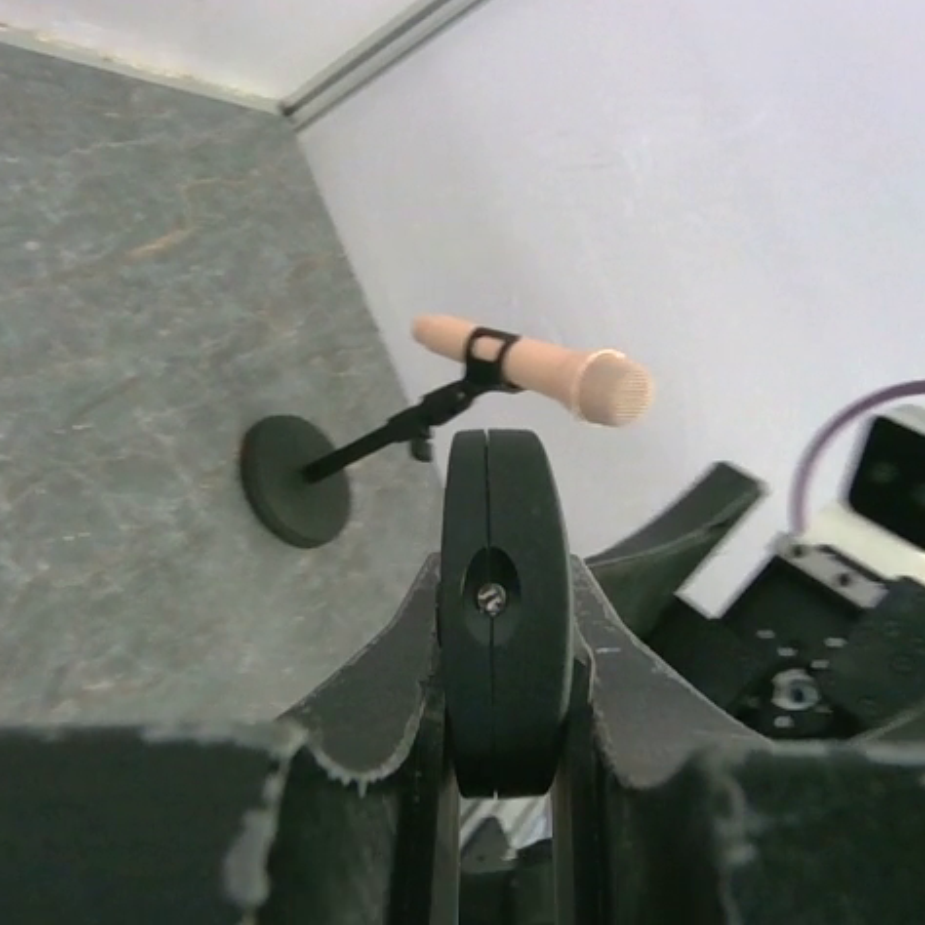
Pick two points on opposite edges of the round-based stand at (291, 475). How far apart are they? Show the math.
True size ≈ 11.2 cm
Edges: (265, 417), (321, 542)
Apparent size = √((321 − 265)² + (542 − 417)²) = 137 px
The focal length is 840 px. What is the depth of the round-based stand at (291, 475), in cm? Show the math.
Depth = focal length × true size / apparent size = 840 × 11.2 / 137 = 68.7 cm
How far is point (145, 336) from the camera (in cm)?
62.7
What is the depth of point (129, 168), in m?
0.67
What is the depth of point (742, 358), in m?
0.81
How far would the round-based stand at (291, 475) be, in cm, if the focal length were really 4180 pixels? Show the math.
Depth = focal length × true size / apparent size = 4180 × 11.2 / 137 = 341.7 cm
